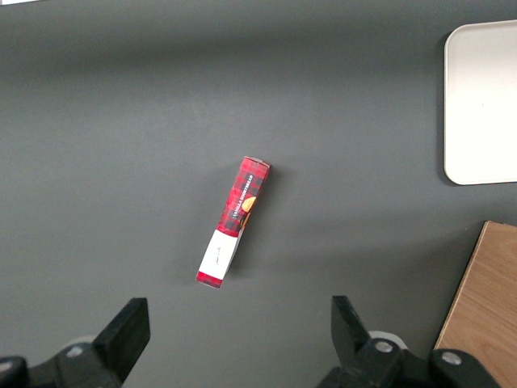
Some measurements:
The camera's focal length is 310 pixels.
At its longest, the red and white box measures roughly 21.5 cm.
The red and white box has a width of 3.9 cm.
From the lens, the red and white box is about 47.7 cm away.
